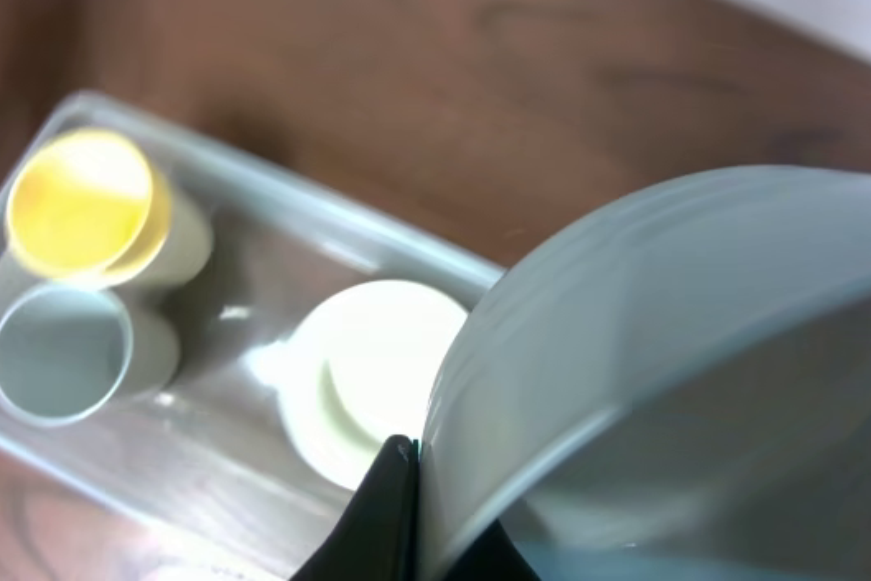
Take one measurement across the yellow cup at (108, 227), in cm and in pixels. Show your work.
Physical size ~ 7.8 cm
Edge pixels: (108, 132), (108, 285)
Size in the image = 285 - 132 = 153 px
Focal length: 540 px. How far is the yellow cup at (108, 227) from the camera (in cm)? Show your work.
Depth = focal length * physical size / size in the image = 540 * 7.8 / 153 = 27.5 cm
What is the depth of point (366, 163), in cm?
38.3
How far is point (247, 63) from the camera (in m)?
0.398
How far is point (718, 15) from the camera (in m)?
0.392
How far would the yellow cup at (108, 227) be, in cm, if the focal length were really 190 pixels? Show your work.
Depth = focal length * physical size / size in the image = 190 * 7.8 / 153 = 9.7 cm
